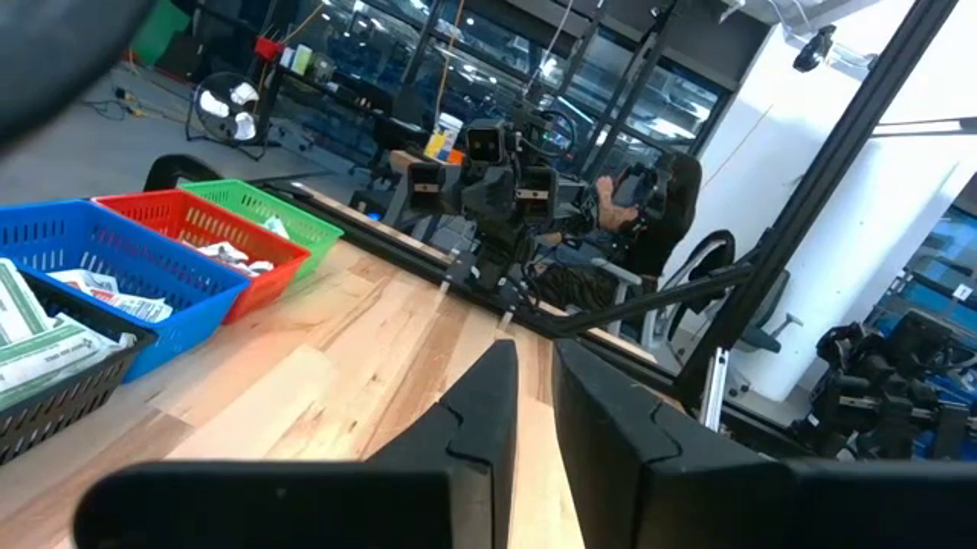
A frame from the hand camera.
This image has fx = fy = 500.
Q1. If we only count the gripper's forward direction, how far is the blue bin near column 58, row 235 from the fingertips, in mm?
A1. Looks like 268 mm.

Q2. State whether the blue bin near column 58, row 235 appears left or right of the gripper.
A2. Left, I think.

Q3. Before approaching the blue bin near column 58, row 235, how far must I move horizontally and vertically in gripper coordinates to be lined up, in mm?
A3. The gripper should go 345 mm to the left and 41 mm down.

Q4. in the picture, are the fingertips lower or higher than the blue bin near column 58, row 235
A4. The fingertips are lower in the picture.

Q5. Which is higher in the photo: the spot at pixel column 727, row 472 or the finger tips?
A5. The finger tips are higher in the photo.

